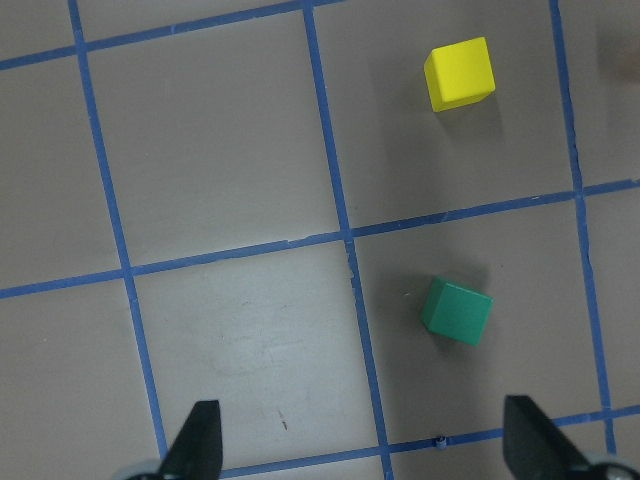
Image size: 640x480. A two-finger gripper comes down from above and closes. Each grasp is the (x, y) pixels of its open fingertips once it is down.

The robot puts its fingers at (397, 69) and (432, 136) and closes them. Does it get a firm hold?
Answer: No

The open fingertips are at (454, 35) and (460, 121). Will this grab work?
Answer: Yes

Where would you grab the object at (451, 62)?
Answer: [[412, 99], [499, 61]]

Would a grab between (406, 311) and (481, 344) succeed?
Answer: Yes

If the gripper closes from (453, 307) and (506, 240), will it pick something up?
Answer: No

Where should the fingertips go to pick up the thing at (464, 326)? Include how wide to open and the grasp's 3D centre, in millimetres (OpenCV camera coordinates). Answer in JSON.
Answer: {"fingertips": [[452, 265], [459, 348]], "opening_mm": 85, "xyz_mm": [133, 65, 462]}

